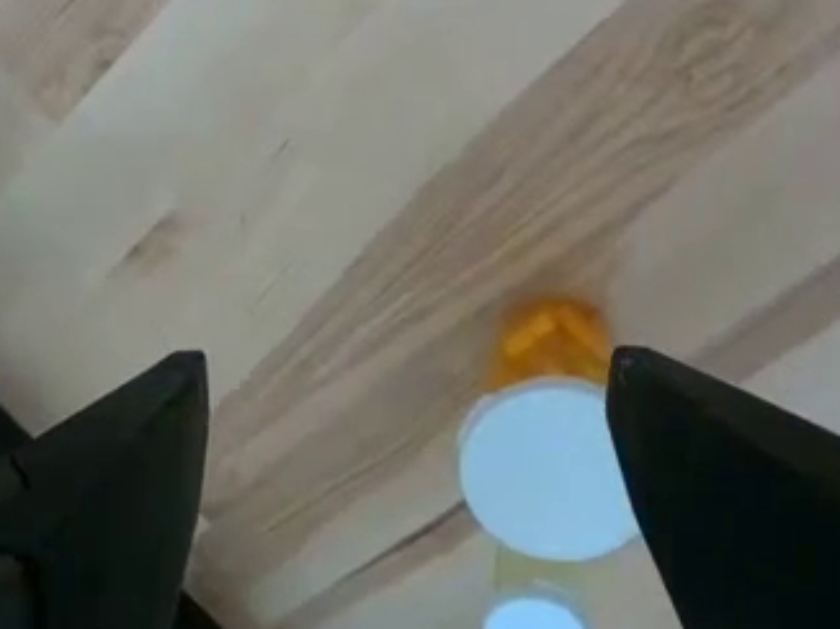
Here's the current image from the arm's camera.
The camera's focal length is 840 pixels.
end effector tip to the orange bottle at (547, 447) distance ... 9.2 cm
